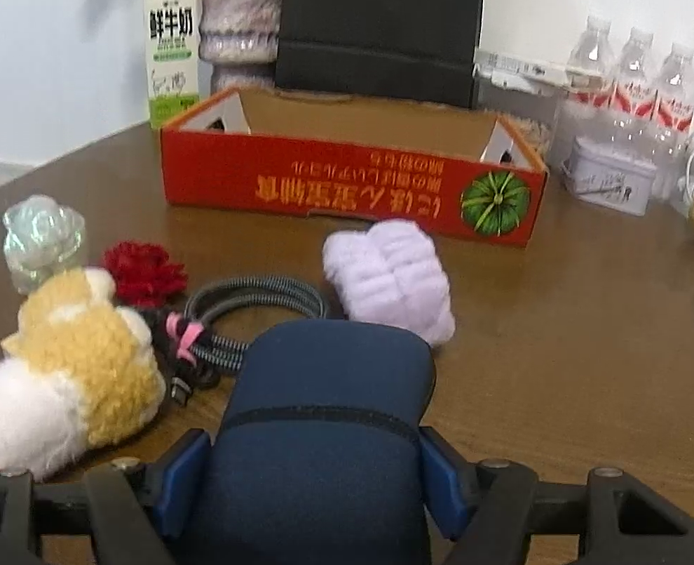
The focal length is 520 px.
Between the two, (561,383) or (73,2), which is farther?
(73,2)

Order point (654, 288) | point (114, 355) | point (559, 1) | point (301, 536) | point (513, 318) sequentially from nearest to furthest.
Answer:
1. point (301, 536)
2. point (114, 355)
3. point (513, 318)
4. point (654, 288)
5. point (559, 1)

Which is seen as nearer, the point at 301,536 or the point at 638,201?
the point at 301,536

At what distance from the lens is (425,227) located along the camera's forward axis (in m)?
0.432

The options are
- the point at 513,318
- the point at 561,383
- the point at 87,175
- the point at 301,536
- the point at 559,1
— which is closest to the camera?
the point at 301,536

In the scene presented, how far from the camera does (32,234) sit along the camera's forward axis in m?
0.286

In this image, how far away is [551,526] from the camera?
0.282ft

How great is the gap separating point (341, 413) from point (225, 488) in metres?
0.035

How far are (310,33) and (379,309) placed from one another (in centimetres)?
48.8

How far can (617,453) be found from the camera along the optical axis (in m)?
0.233

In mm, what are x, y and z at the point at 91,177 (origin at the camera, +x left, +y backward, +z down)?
(272, -506, -116)

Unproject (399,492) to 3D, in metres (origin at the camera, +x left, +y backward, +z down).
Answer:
(-0.012, -0.112, 0.047)

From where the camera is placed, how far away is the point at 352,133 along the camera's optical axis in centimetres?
61.7

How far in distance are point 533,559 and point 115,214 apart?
0.412 metres

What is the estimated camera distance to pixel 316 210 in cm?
43.5

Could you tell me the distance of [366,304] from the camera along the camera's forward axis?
0.840ft

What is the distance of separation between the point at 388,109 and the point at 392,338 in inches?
19.33

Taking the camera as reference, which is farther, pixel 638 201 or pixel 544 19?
pixel 544 19

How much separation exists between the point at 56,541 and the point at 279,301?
193 millimetres

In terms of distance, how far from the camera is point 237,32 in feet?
2.034

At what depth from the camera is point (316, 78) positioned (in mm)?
634

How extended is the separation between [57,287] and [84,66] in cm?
82.8

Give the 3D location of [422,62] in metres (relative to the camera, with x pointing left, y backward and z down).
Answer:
(-0.093, -0.584, -0.264)
